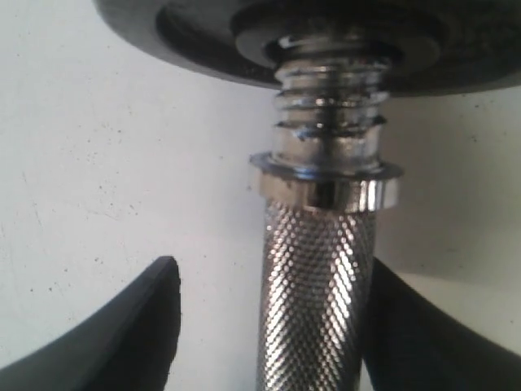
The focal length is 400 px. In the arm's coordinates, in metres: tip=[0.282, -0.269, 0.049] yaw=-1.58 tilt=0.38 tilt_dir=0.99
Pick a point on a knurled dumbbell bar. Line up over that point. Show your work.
Knurled dumbbell bar: at (317, 302)
Spot straight below the gripper: (291, 248)
Error right in the image ≈ 0.021 m
Error up in the image ≈ 0.011 m, ignoring height (the point only appears below the landing spot because of the viewpoint)
Image right, in the arm's axes = (cos(yaw), sin(yaw)) = (cos(-1.58), sin(-1.58)) = (-0.009, -1.000)
Image up, in the arm's axes = (-sin(yaw), cos(yaw)) = (1.000, -0.009)
Move = error right · image right + error up · image up = 0.021 · (-0.009, -1.000) + 0.011 · (1.000, -0.009) = (0.011, -0.021) m
Target = tip + move = (0.282, -0.269) + (0.011, -0.021) = (0.293, -0.290) m
Length of the move = √(0.011² + (-0.021)²) = 0.024 m
Lined up before the move (within 0.02 m)? 0.024 ≥ 0.02, so no
